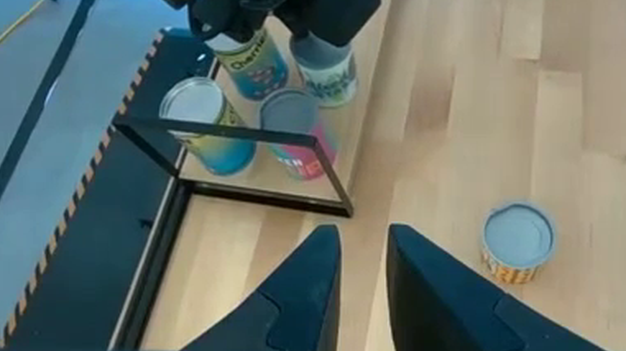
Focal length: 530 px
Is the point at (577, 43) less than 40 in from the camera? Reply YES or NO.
YES

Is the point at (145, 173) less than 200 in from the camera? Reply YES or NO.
YES

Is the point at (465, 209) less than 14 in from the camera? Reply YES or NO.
NO

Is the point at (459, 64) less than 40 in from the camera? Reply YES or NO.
YES

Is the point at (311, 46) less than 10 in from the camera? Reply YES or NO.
NO

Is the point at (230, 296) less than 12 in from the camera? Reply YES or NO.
NO

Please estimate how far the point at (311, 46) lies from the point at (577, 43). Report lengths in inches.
About 12.8 in apart.

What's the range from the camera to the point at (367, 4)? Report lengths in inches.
It's about 17.4 in away.

